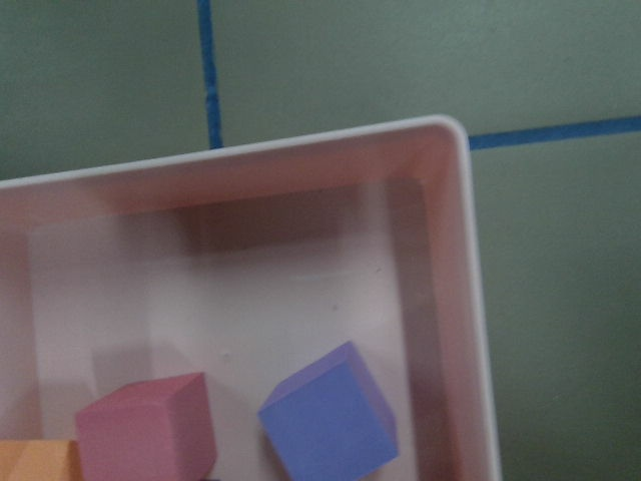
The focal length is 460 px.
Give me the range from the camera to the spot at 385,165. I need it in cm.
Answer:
29.2
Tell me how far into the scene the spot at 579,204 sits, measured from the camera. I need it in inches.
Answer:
12.4
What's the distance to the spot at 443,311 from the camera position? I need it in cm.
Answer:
30.8
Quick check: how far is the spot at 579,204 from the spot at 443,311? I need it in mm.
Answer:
118
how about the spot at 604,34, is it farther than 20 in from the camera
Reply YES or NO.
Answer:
NO
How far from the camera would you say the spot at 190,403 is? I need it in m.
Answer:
0.311
